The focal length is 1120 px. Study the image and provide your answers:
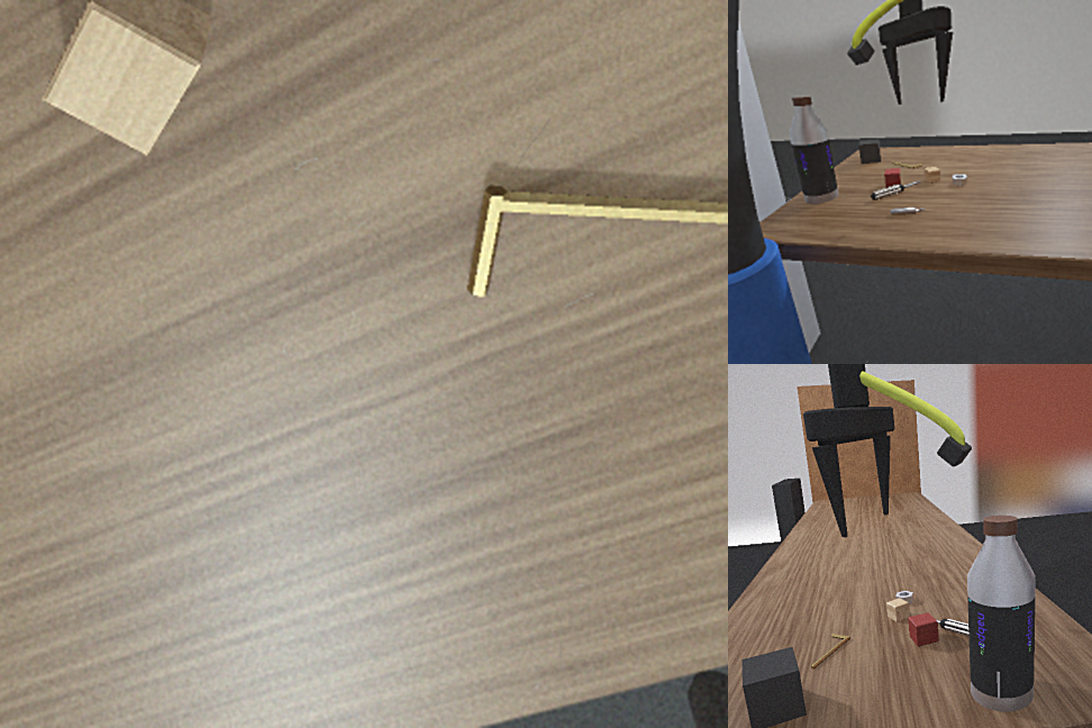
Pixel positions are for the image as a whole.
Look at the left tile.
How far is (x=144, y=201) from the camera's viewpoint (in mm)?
265

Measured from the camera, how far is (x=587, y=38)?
9.52 inches

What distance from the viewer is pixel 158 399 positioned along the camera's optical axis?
307mm

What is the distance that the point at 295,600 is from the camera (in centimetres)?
36.4

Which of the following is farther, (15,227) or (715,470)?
(715,470)

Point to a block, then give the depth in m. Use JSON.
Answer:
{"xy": [130, 65], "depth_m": 0.217}

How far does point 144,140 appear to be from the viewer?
228 mm

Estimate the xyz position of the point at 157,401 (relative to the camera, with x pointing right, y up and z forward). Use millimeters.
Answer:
(-58, -10, 307)

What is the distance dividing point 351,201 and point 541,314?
5.9cm

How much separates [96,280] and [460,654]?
186 millimetres

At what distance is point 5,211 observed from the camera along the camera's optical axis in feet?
0.875

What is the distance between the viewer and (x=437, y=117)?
25.3 centimetres

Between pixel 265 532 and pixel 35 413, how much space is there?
8.1cm

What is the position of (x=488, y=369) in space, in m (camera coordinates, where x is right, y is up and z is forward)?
(0.033, -0.001, 0.300)

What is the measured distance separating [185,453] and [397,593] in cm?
8.8

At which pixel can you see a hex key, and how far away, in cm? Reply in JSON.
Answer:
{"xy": [615, 209], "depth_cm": 26.4}

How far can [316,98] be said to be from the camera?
0.817 feet
